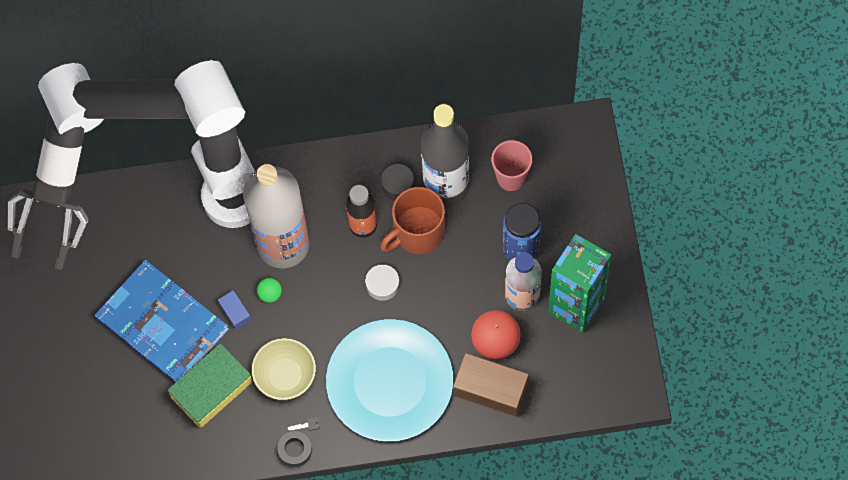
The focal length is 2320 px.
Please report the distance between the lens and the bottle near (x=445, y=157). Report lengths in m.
About 3.67 m.

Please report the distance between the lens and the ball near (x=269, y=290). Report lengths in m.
About 3.77 m.

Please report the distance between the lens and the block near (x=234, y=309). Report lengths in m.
About 3.78 m.

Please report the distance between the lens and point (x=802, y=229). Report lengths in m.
About 4.76 m.

